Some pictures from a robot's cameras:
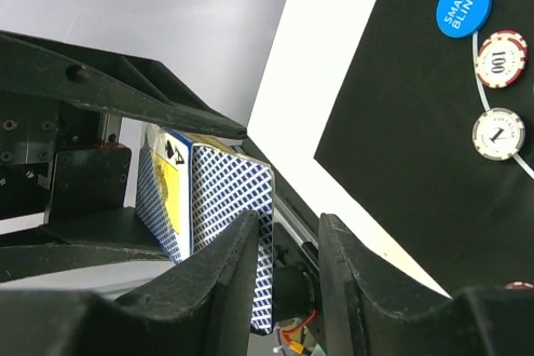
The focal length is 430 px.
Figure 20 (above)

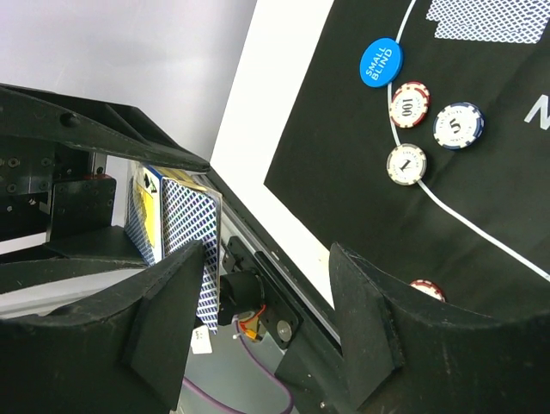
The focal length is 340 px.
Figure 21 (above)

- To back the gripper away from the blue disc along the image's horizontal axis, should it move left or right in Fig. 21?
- Left
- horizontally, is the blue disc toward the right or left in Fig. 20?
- Right
